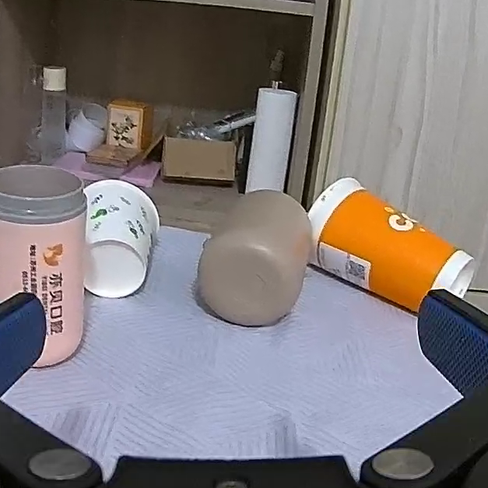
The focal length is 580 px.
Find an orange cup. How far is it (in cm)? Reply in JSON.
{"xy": [381, 246], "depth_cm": 45.1}
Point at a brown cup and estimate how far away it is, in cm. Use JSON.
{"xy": [254, 269], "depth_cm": 38.9}
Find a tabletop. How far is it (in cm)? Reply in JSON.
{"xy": [206, 374], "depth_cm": 34.7}
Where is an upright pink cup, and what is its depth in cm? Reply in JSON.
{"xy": [35, 265], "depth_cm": 29.7}
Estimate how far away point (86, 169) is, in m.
0.936
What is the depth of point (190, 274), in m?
0.476
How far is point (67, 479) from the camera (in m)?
0.053
